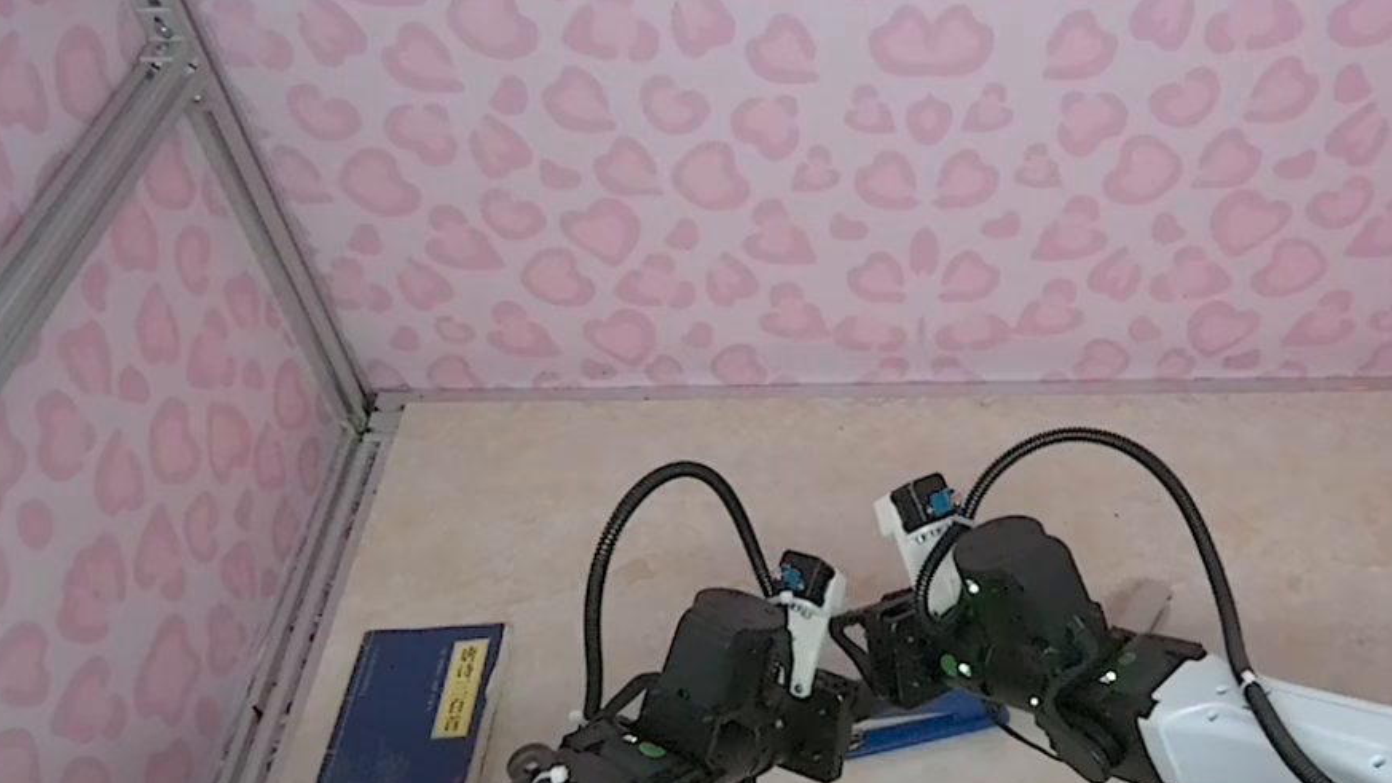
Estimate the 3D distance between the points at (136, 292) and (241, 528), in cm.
23.9
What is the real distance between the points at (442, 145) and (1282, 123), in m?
0.732
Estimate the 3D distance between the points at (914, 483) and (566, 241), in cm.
52.0
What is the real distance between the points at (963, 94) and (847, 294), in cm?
23.5
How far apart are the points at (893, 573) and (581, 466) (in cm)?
33.4
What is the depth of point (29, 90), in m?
0.801
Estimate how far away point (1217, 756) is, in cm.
61.6
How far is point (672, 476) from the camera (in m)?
0.708
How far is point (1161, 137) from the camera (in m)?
1.053
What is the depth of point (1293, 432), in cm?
120.9
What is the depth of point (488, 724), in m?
0.980
